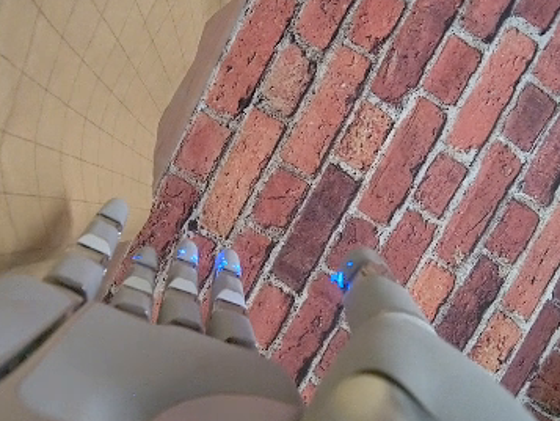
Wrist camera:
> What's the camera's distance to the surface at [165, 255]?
The surface at [165, 255] lies at roughly 20.3 in from the camera.
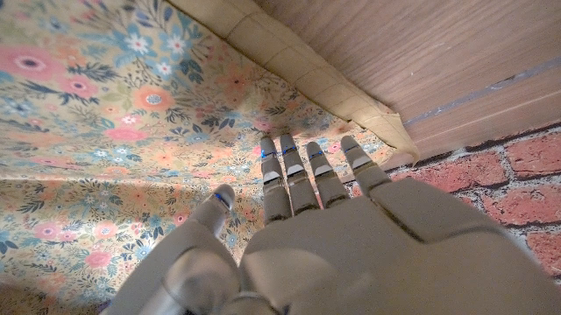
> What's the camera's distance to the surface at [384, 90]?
The surface at [384, 90] lies at roughly 6.2 in from the camera.
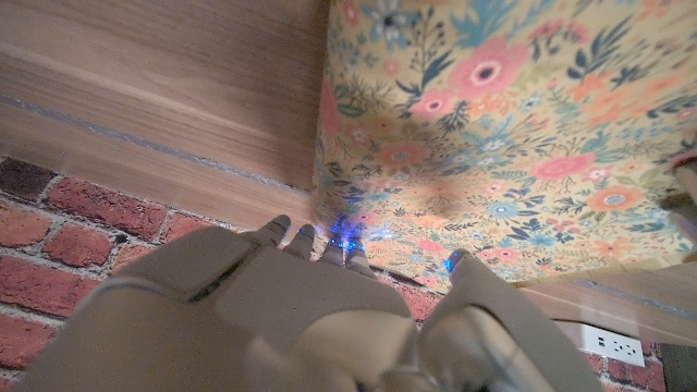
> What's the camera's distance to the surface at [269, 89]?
The surface at [269, 89] lies at roughly 4.9 in from the camera.
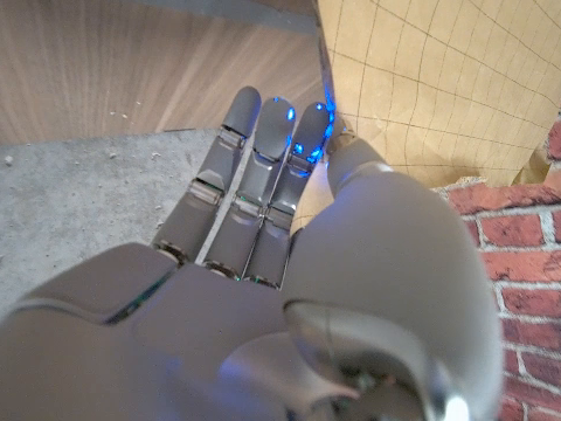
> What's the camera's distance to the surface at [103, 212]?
The surface at [103, 212] lies at roughly 12.7 in from the camera.
